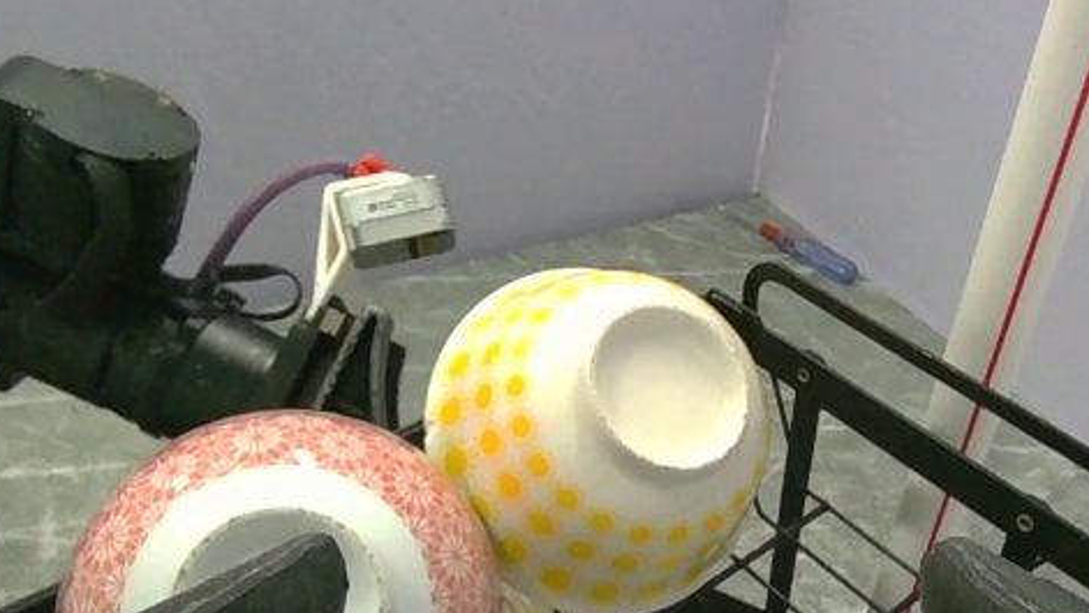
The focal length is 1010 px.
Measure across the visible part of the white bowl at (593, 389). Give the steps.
True size ≈ 11.2 cm
Edges: (516, 284), (699, 584)
Size in the image = √((699 − 516)² + (584 − 284)²) = 351 px
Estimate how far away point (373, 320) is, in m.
0.367
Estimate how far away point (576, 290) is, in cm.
31.0
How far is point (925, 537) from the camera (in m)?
0.389
